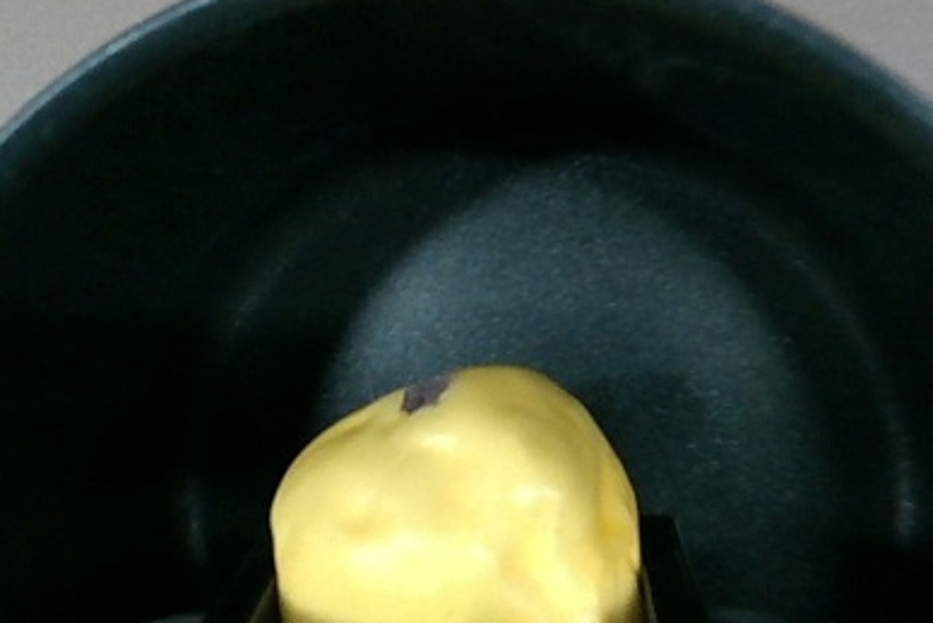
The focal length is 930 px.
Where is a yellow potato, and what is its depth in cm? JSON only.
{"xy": [455, 527], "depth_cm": 12.5}
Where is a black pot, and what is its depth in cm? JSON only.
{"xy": [369, 169], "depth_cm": 19.4}
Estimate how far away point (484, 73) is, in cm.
15.8
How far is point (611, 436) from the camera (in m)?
0.187
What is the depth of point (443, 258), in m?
0.196
